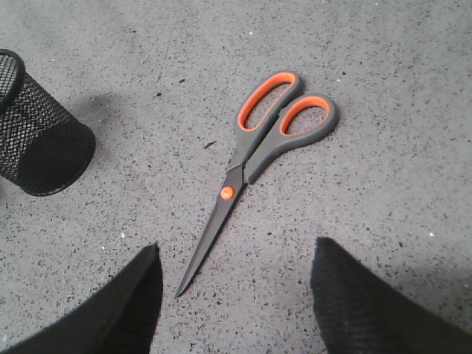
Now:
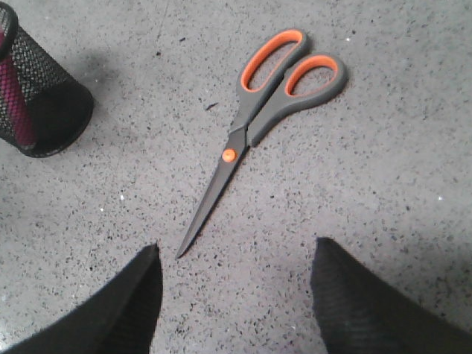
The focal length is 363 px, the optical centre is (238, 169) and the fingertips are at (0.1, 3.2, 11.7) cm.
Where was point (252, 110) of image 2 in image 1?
[249, 148]
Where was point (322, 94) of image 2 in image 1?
[315, 132]
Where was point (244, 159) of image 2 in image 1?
[242, 196]
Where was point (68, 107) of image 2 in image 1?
[71, 147]
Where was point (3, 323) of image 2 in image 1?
out of view
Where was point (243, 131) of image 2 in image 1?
[240, 169]
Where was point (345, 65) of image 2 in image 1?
[336, 105]
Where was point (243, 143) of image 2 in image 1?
[241, 180]
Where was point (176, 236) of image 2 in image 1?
[175, 274]
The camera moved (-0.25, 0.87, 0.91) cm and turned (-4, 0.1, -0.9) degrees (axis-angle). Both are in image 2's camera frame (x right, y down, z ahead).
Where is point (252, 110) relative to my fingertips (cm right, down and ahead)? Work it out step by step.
Match in image 1: (249, 148)
Lens distortion: small
With the camera's turn undone = (249, 148) rotated by (4, -0.1, 0.9) degrees = (249, 123)
Shift in y = 123 - 110 = 13 px
Pixels from centre = 123 - 169 = -46 px
Depth = (focal length × move down - pixels from centre × move ahead) / shift = (363 × 0.87 - (-46) × 0.91) / 13 = (315.81 - (-41.86)) / 13 = 357.67 / 13 = 27.5 cm
Right of the camera = (x - centre x) × depth / focal length = (252 - 238) × 27.5 / 363 = 1.1 cm
Down from the camera = (y - centre y) × depth / focal length = (110 - 169) × 27.5 / 363 = -4.5 cm
From the fingertips = (right, down, depth) - fingertips = (1.1, -4.5, 27.5) - (0.1, 3.2, 11.7) = (1.0, -7.7, 15.8) cm
Between the fingers? no
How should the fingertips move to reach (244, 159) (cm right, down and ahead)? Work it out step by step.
Match in image 1: (242, 196)
Lens distortion: small
With the camera's turn undone = (242, 196) rotated by (4, -0.1, 0.9) degrees = (241, 171)
Shift in y = 171 - 159 = 12 px
Pixels from centre = 171 - 169 = 2 px
Depth = (focal length × move down - pixels from centre × move ahead) / shift = (363 × 0.87 - 2 × 0.91) / 12 = (315.81 - 1.82) / 12 = 313.99 / 12 = 26.2 cm
Right of the camera = (x - centre x) × depth / focal length = (244 - 238) × 26.2 / 363 = 0.4 cm
Down from the camera = (y - centre y) × depth / focal length = (159 - 169) × 26.2 / 363 = -0.7 cm
From the fingertips = (right, down, depth) - fingertips = (0.4, -0.7, 26.2) - (0.1, 3.2, 11.7) = (0.3, -3.9, 14.5) cm
Between the fingers? no
